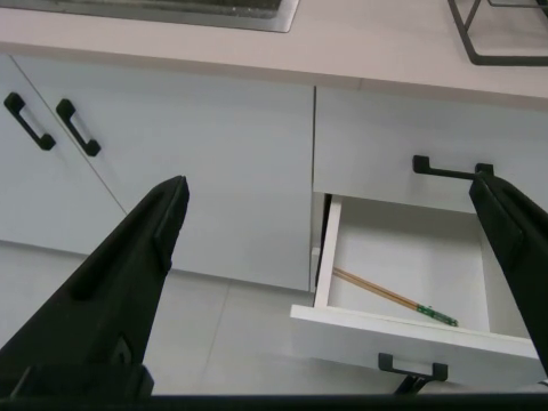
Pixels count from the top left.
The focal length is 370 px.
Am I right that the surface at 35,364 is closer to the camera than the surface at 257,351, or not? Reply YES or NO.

YES

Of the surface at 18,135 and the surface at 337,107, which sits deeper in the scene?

surface at 18,135

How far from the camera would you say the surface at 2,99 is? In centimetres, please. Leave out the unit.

55.2

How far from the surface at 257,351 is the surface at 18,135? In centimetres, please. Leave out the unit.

67.4

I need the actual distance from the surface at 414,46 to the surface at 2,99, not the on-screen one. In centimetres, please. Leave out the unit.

55.6

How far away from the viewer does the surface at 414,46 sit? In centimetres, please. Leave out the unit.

39.9

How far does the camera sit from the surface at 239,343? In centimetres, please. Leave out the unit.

94.8

